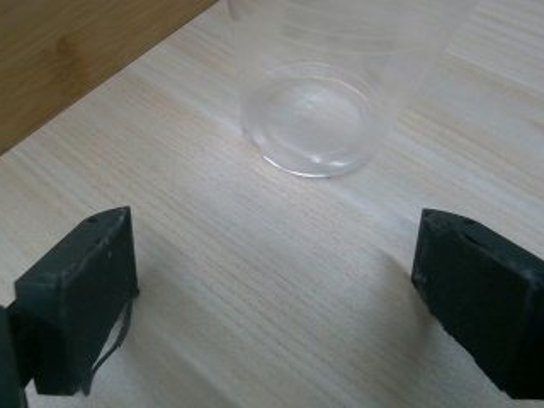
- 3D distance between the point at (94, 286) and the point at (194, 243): 0.043 m
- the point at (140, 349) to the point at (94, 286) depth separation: 0.026 m
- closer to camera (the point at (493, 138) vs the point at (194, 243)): the point at (194, 243)
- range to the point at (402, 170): 0.125 m
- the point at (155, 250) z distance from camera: 0.105 m
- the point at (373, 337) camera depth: 0.096 m
